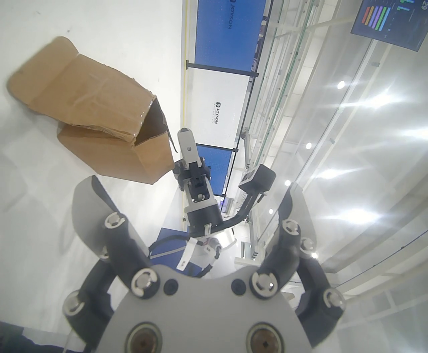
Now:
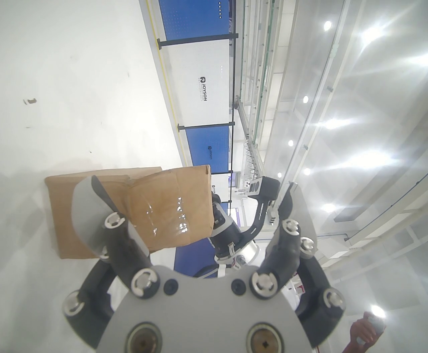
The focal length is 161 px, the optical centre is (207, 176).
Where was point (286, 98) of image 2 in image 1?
[291, 140]
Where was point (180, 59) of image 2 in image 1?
[202, 82]
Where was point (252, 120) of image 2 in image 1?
[255, 153]
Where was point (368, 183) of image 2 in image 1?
[355, 238]
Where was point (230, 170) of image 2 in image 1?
[224, 194]
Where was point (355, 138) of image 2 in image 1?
[349, 192]
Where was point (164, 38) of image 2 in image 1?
[193, 61]
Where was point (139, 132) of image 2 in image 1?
hidden
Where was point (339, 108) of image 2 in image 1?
[338, 160]
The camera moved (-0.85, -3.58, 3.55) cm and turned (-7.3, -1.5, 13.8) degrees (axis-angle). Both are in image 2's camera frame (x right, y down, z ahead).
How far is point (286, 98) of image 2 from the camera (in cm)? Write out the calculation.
Same point in image 1: (291, 140)
Lens distortion: small
Corrected for the turn = (291, 140) rotated by (7.3, 1.5, -13.8) degrees = (286, 96)
Disparity in y = 96 - 98 = -2 px, too small to triangulate
Depth ≈ 524.4 cm
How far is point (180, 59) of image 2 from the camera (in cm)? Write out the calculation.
Same point in image 1: (202, 82)
Lens distortion: small
Corrected for the turn = (202, 82) rotated by (7.3, 1.5, -13.8) degrees = (179, 56)
Disparity in y = 56 - 59 = -3 px, too small to triangulate
Depth ≈ 255.4 cm
